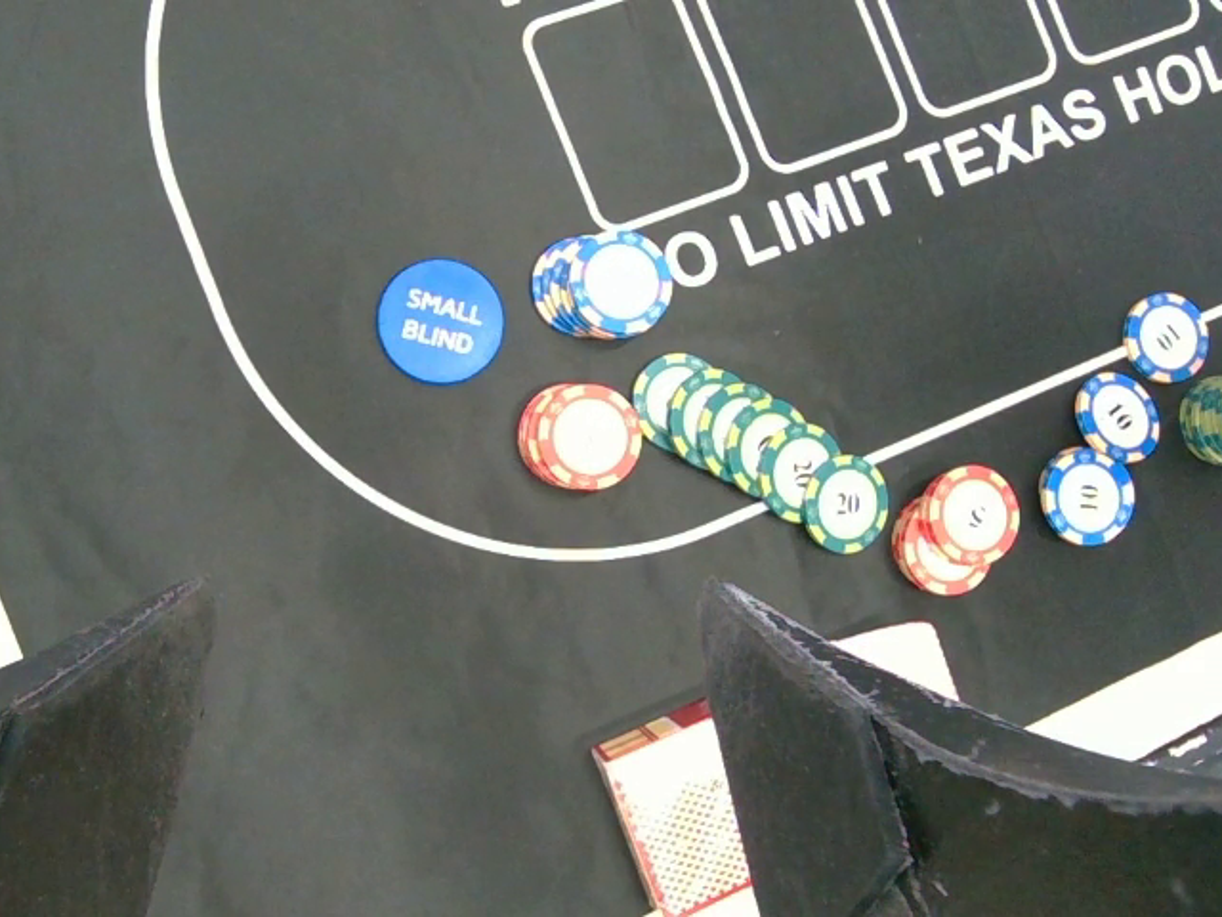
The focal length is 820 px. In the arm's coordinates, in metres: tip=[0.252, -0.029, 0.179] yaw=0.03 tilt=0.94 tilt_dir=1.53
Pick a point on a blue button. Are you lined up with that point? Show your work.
Blue button: at (438, 323)
Where the gripper would land if it went straight down: (431, 572)
Offset right in the picture ~ 0.001 m
Offset up in the picture ~ 0.095 m
Picture right, in the arm's axes = (cos(yaw), sin(yaw)) = (cos(0.03), sin(0.03)) = (1.000, 0.030)
Picture up, in the arm's axes = (-sin(yaw), cos(yaw)) = (-0.030, 1.000)
Move = offset right * picture right + offset up * picture up = 0.001 * (1.000, 0.030) + 0.095 * (-0.030, 1.000) = (-0.002, 0.095) m
New position = tip + move = (0.252, -0.029) + (-0.002, 0.095) = (0.250, 0.066) m
Distance to move = sqrt((-0.002)**2 + 0.095**2) = 0.095 m
Lined up (within 0.02 m)? 0.095 >= 0.02, so no
